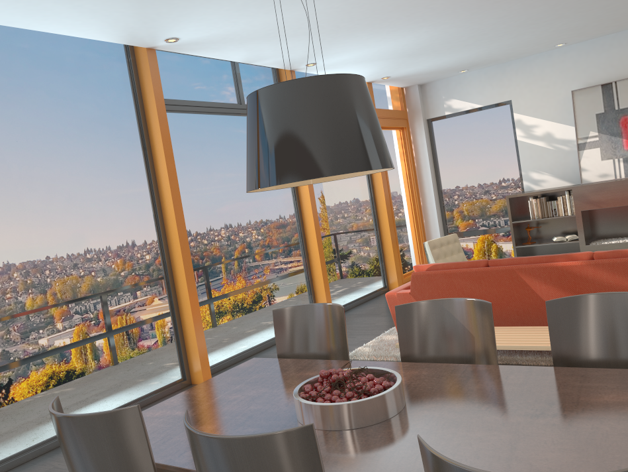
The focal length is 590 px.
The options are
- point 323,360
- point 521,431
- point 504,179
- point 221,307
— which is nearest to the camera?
point 521,431

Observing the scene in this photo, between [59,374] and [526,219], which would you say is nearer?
[59,374]

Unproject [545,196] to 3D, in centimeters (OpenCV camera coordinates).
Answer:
(337, -57, 860)

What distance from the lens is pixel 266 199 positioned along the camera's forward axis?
6.82 meters

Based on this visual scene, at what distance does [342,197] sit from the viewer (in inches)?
323

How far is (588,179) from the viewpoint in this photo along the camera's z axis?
8238mm

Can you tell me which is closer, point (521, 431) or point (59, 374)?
point (521, 431)

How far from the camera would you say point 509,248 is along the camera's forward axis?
942 cm

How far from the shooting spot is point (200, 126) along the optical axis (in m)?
6.05

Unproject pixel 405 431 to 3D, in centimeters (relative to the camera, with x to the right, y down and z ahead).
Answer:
(31, 66, 199)

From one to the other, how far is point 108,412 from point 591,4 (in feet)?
21.5

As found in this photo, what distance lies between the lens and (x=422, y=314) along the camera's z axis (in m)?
2.87

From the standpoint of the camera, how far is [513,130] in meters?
9.13

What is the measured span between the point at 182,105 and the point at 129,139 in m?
0.78

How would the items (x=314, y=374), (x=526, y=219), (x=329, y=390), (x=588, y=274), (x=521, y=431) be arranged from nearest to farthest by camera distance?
(x=521, y=431) → (x=329, y=390) → (x=314, y=374) → (x=588, y=274) → (x=526, y=219)

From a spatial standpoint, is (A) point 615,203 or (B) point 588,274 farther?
(A) point 615,203

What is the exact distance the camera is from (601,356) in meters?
2.44

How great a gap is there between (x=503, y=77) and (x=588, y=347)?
7.40 meters

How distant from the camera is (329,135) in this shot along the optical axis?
1963 mm

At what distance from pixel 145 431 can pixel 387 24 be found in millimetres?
4952

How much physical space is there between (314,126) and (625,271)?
121 inches

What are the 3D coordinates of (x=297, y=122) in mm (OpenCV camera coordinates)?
(-56, -382, 1971)

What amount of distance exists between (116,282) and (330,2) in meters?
2.99
